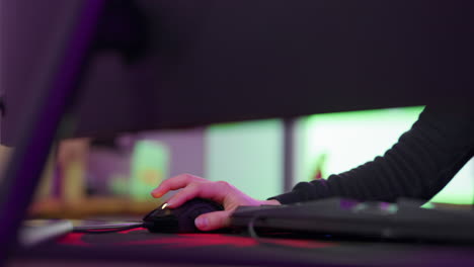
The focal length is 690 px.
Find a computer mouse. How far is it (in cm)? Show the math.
Location: (179, 216)
Endpoints: (144, 226), (221, 205)
Size in the image = sqrt((221 - 144)^2 + (226 - 205)^2) = 80 px
True size: about 10.5 cm
Distance = focal length * true size / size in the image = 690 * 10.5 / 80 = 90.6 cm
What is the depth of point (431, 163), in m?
1.132
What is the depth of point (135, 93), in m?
0.741
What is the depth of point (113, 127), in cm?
75.4
